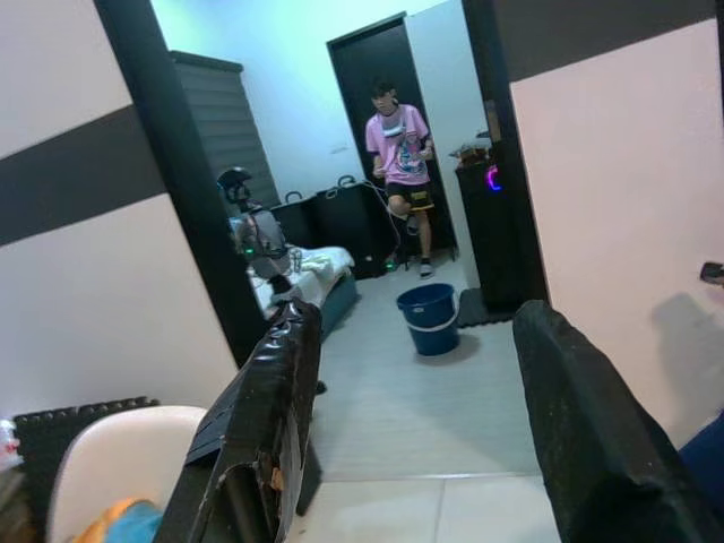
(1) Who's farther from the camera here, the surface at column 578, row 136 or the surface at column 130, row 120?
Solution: the surface at column 130, row 120
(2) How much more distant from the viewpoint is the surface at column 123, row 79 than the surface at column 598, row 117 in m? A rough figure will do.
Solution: 0.18m
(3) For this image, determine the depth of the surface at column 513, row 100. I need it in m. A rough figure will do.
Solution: 0.86m
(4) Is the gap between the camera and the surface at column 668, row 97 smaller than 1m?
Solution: yes
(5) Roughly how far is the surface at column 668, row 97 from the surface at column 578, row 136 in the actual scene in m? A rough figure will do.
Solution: 0.15m
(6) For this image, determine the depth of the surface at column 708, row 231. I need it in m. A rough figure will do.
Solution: 0.82m
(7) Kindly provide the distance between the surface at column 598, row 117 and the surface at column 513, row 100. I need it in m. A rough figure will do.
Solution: 0.15m
